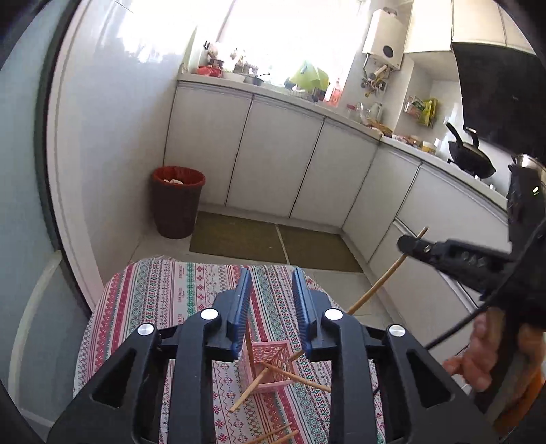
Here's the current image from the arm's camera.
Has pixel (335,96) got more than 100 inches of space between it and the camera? No.
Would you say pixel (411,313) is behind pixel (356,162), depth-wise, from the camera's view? No.
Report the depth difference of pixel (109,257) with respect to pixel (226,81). -12.2 inches.
